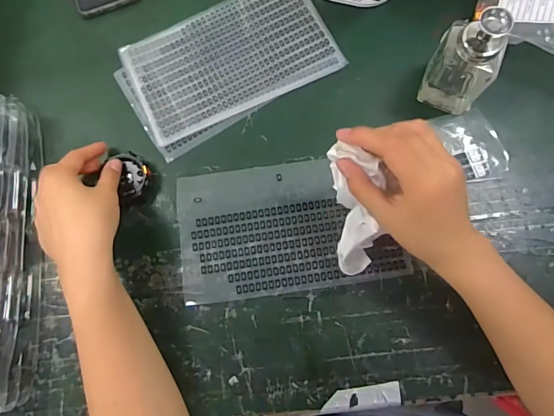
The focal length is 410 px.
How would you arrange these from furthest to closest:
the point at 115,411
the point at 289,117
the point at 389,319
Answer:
the point at 289,117
the point at 389,319
the point at 115,411

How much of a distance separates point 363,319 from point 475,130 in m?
0.234

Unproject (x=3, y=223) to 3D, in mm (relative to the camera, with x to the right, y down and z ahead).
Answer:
(-260, 15, 384)

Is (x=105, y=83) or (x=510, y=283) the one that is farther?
(x=105, y=83)

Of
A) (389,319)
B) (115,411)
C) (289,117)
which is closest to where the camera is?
(115,411)

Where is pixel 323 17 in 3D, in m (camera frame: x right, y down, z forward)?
(0.054, -0.222, 0.461)

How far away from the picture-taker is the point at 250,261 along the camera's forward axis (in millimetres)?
413

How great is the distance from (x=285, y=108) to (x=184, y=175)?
133 mm

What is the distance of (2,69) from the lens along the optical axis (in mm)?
474

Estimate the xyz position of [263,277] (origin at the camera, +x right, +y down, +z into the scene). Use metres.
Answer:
(-0.013, 0.069, 0.410)

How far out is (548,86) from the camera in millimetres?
443

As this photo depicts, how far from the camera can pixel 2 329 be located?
367mm

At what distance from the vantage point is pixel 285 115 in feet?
1.456

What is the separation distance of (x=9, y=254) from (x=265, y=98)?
0.300 m

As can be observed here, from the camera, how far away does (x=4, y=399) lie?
1.205 ft

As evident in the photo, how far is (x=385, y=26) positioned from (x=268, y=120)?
0.179 metres

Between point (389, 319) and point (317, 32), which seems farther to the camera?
point (317, 32)

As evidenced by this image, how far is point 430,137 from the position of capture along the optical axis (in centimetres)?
30.3

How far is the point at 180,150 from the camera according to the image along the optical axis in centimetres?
43.7

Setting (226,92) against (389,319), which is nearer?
(389,319)

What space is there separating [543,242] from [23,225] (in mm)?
516

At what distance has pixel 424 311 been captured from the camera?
0.398 m

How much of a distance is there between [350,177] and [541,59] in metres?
0.299
